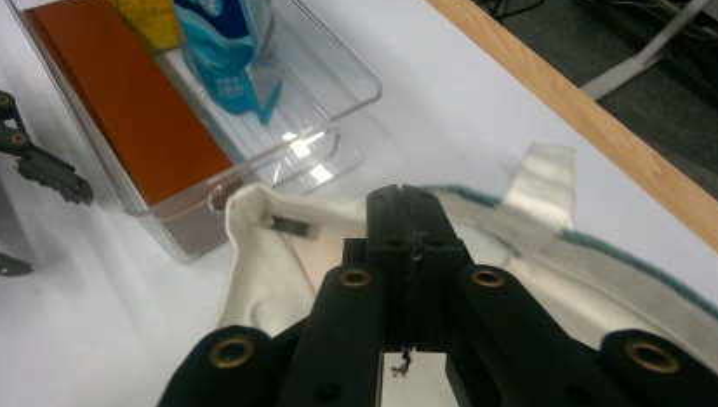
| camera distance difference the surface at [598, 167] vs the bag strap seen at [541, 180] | 0.172 m. |
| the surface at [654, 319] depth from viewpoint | 0.147 m. |
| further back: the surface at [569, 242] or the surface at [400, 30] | The surface at [400, 30]. |
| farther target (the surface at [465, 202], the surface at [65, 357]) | The surface at [65, 357]. |
